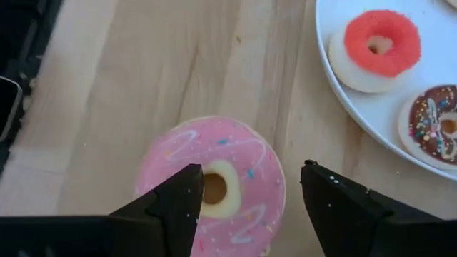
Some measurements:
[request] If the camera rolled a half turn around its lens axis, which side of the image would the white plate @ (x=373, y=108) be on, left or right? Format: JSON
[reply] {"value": "left"}
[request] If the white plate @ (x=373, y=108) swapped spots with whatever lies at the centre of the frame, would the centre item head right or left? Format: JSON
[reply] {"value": "right"}
